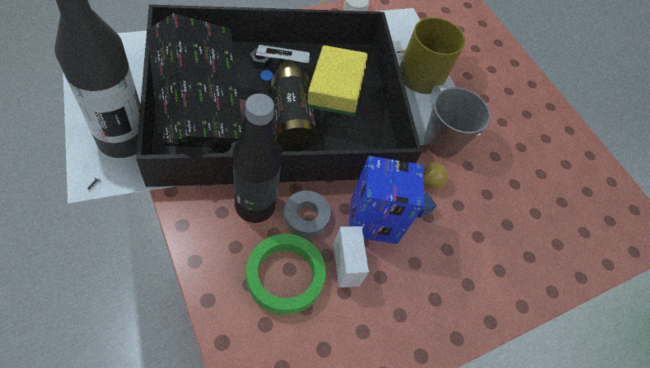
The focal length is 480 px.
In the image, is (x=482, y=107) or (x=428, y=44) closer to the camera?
(x=482, y=107)

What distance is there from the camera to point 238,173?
0.589 m

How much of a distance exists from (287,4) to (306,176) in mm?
1370

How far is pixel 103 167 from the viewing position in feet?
2.282

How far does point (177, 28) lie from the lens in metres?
0.621

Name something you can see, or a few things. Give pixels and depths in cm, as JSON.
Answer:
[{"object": "ball", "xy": [435, 176], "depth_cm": 73.0}, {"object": "box", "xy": [350, 256], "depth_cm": 62.1}, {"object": "mug", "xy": [428, 63], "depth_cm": 80.1}, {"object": "bottle", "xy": [292, 107], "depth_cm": 72.0}]

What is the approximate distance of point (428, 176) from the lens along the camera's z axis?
73.4cm

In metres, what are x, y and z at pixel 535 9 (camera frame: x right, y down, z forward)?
(0.932, -0.773, 2.108)

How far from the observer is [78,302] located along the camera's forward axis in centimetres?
121.2

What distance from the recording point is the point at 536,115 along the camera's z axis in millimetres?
881

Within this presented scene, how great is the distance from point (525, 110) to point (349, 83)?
1.221 feet

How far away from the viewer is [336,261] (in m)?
0.668

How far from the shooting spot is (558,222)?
2.518 feet

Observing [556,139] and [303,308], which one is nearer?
[303,308]

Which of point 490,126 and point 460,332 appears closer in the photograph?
point 460,332

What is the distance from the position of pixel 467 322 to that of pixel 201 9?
63.8 centimetres

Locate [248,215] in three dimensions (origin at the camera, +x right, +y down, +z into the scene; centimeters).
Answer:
(-10.9, 4.4, 67.1)

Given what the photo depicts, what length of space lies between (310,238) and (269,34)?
1.283ft
